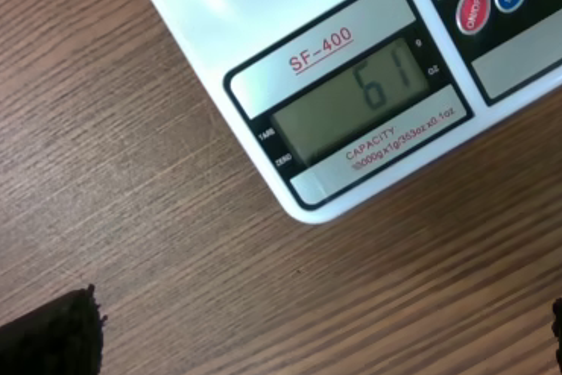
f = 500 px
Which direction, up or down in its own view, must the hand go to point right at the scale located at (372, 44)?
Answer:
Up, in the camera frame.
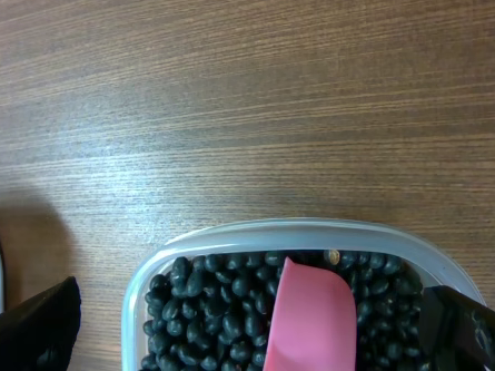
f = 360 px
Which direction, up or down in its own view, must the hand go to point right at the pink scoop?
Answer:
Down, in the camera frame.
